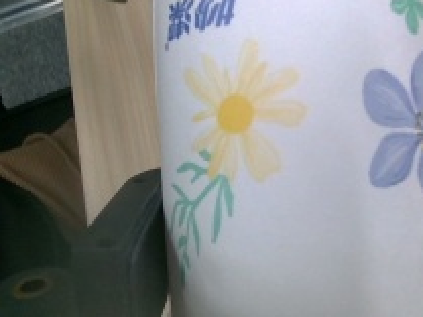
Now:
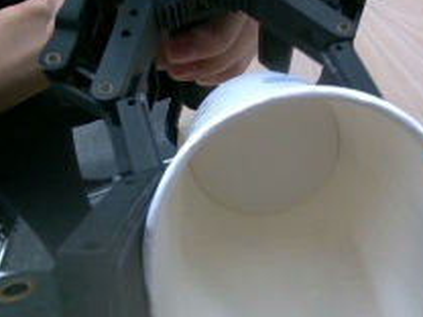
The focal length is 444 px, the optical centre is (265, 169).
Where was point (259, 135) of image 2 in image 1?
out of view
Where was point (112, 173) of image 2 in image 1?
out of view
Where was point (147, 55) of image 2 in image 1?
out of view
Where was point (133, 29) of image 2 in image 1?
out of view
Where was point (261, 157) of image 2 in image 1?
out of view
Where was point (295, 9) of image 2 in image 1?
out of view
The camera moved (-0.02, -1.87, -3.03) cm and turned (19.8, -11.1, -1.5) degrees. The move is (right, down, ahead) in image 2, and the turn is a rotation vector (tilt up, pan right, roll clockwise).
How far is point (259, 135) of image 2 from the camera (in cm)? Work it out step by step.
Same point in image 1: out of view, so can't triangulate
Estimated depth ~ 14.7 cm
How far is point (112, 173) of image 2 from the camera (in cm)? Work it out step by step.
Same point in image 1: out of view, so can't triangulate
Estimated depth ~ 149.1 cm
